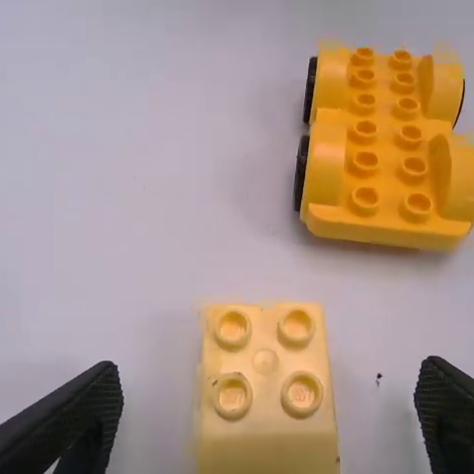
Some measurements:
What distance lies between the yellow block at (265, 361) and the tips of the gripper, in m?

~0.006 m

